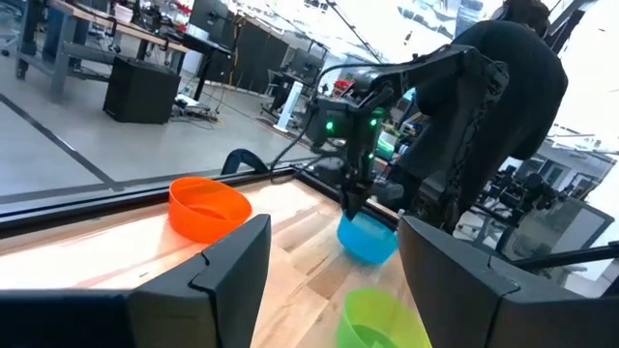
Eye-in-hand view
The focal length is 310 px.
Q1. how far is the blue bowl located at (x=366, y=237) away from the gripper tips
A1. 449 mm

